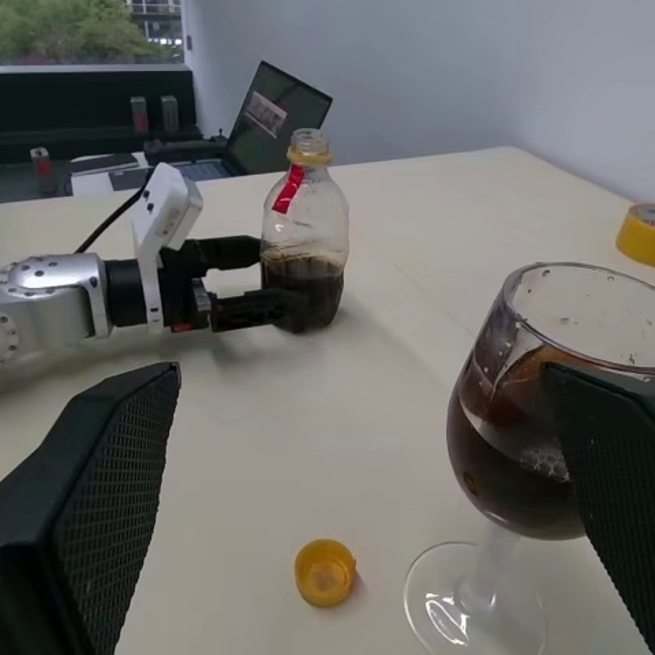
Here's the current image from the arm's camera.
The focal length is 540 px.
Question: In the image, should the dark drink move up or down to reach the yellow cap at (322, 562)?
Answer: down

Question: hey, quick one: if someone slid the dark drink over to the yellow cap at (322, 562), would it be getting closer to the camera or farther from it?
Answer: closer

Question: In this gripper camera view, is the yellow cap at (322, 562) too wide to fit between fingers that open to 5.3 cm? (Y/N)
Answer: N

